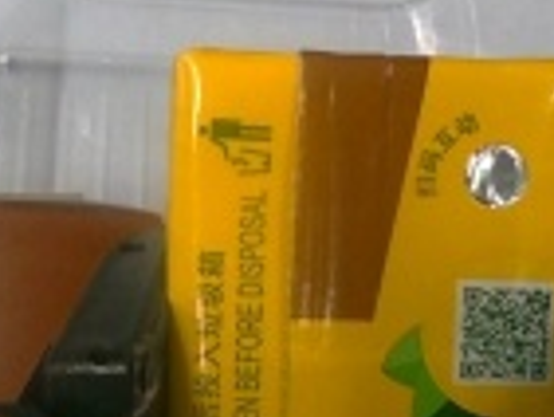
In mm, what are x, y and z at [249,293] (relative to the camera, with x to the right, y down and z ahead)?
(-3, 8, 83)

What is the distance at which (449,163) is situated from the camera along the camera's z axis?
82 mm

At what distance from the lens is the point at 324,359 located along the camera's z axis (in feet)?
0.275

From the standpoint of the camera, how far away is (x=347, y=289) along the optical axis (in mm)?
83

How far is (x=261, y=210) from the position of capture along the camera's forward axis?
0.083 metres

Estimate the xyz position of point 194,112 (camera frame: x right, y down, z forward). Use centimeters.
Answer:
(-0.8, -0.9, 8.2)

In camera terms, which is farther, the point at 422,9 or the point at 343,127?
the point at 422,9

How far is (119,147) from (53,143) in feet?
0.058

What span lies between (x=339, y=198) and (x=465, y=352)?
0.065 ft

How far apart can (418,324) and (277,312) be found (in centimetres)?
1.4

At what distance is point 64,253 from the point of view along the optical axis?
158 millimetres

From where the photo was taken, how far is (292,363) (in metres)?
0.084

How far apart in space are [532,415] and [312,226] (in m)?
0.029

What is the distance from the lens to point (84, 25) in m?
0.240

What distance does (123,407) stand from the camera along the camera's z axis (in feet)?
0.238

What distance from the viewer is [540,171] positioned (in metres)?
0.083

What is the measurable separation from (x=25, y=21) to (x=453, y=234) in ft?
0.608

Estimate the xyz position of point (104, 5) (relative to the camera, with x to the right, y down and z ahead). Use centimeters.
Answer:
(-4.8, -5.6, 24.2)
